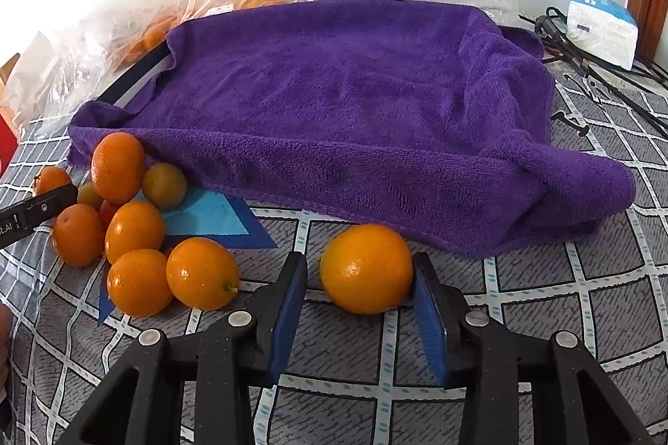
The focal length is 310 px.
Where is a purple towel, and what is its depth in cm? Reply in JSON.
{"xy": [351, 112], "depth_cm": 18.6}
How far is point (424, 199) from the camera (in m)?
0.120
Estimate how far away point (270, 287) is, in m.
0.091
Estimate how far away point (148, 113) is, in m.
0.222
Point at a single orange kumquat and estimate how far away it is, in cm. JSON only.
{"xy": [366, 268], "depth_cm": 10.0}
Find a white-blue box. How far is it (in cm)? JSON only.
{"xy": [601, 27], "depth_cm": 22.2}
